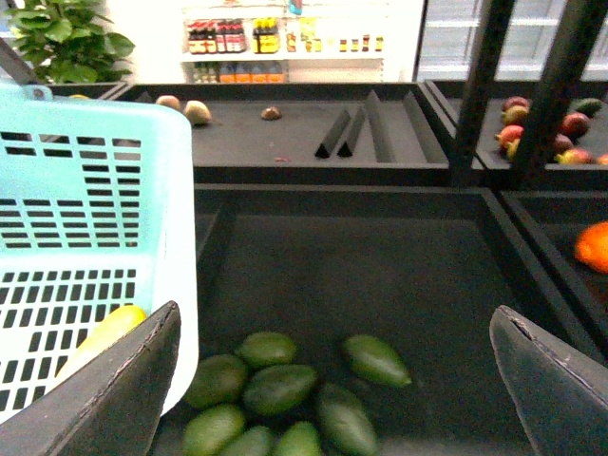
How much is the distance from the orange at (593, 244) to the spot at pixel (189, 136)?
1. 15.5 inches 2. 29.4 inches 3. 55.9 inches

2

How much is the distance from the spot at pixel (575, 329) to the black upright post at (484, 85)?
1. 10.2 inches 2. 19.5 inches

2

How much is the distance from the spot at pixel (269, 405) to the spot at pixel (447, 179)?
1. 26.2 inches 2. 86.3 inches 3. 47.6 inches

1

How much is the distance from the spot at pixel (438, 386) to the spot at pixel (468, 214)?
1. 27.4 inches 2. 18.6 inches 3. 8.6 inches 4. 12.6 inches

2

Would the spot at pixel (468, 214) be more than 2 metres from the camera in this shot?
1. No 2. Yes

1

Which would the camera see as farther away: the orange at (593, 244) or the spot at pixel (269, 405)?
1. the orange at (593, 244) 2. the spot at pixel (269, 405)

1

